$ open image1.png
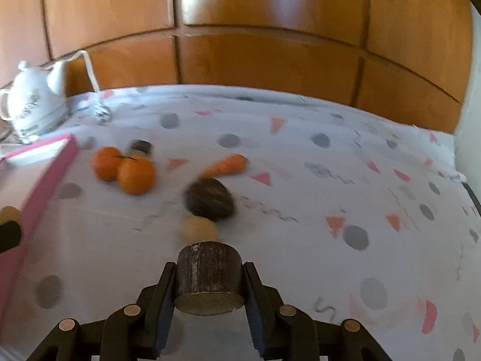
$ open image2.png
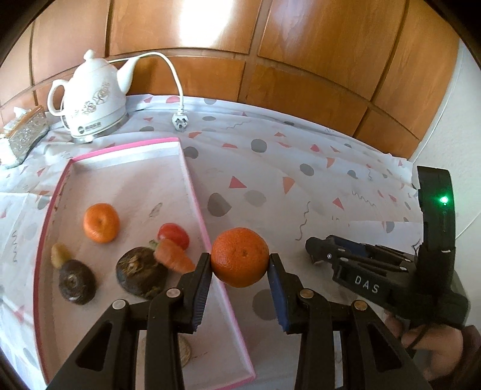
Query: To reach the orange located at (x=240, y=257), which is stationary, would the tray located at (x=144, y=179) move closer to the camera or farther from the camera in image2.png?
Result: closer
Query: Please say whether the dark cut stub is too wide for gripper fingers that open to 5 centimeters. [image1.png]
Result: No.
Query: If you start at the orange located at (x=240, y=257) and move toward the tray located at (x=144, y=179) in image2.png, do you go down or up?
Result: up
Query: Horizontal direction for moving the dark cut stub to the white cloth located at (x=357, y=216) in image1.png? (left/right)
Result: right
